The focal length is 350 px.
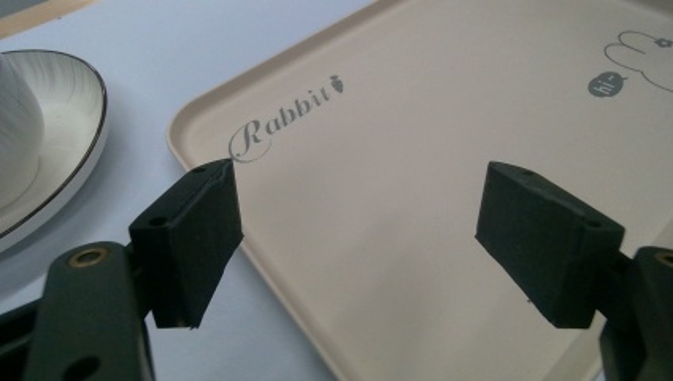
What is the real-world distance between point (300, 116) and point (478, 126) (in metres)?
0.12

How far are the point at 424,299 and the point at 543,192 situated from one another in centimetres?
10.3

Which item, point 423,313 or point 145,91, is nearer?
point 423,313

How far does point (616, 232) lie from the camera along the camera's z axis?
7.1 cm

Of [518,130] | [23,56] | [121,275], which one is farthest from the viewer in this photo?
[23,56]

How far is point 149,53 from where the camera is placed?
0.30 metres

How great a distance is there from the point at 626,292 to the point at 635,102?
0.24m

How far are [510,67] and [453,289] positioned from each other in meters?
0.18

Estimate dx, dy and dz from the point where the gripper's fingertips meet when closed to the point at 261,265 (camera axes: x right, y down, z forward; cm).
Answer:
(-4.3, 4.2, 6.6)

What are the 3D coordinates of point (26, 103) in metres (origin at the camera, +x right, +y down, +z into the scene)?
(-0.171, -0.048, 0.189)

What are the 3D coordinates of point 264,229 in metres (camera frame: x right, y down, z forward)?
(-0.041, 0.022, 0.197)

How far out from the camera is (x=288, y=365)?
0.525 feet

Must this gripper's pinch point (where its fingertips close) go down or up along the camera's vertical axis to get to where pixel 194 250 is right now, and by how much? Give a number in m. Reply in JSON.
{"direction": "down", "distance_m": 0.018}

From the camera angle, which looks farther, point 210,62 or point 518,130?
point 210,62

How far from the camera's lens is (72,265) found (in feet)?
0.22

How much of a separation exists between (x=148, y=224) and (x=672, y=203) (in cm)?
25.9

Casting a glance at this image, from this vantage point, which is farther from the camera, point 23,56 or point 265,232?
point 23,56

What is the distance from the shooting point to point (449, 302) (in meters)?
0.17

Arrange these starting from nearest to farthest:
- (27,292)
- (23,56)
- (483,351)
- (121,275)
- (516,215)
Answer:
(121,275) → (516,215) → (483,351) → (27,292) → (23,56)

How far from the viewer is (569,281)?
0.08 meters

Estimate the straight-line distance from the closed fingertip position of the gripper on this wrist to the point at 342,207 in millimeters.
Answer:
96

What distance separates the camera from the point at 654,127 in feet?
0.73

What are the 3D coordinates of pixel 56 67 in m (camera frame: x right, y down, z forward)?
(-0.208, -0.091, 0.253)

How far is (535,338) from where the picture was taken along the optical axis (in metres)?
0.16

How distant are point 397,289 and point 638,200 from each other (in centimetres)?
15.0

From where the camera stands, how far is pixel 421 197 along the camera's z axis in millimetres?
203

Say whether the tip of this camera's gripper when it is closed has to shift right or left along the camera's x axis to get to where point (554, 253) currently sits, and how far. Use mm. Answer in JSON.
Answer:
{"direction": "right", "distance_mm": 46}
